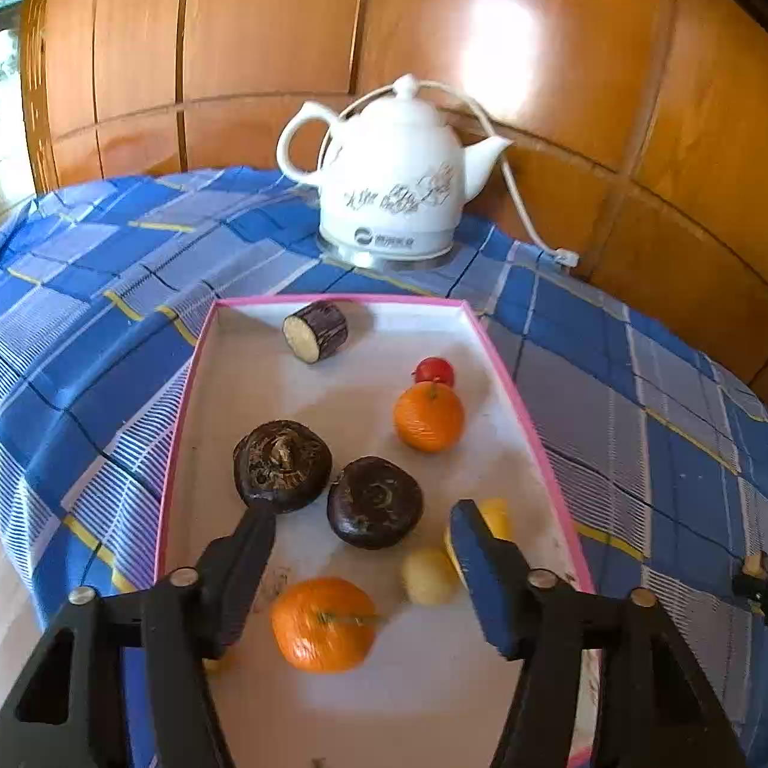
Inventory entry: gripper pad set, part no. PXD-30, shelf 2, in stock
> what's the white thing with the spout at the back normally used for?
It's normally used for boiling or pouring hot water.
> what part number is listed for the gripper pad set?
The part number is PXD-30.
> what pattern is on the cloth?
blue and white plaid with yellow lines
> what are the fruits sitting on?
They're on a white tray with a pink rim.
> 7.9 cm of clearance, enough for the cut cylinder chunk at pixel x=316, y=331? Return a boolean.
True
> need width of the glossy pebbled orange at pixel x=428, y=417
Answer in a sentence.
Edge to edge, the glossy pebbled orange at pixel x=428, y=417 spans 3.9 cm.
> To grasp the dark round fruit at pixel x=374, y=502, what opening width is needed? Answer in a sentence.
The span of the dark round fruit at pixel x=374, y=502 from edge to edge is 4.1 cm.
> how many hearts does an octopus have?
three hearts
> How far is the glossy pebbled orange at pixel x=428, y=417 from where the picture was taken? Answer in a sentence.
The z-distance from the camera to the glossy pebbled orange at pixel x=428, y=417 is 18.5 cm.
